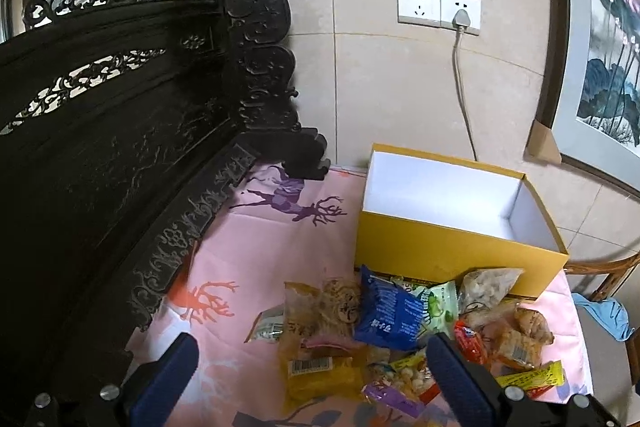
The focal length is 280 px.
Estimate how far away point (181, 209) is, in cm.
40.7
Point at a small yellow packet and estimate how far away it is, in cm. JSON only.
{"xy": [526, 380], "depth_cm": 24.3}
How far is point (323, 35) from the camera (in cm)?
43.9
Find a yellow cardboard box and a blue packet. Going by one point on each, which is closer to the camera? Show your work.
Yellow cardboard box: pixel (504, 229), depth: about 47.0 cm
Blue packet: pixel (390, 315), depth: about 28.6 cm
Depths: 28.6 < 47.0
Answer: blue packet
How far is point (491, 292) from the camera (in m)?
0.299
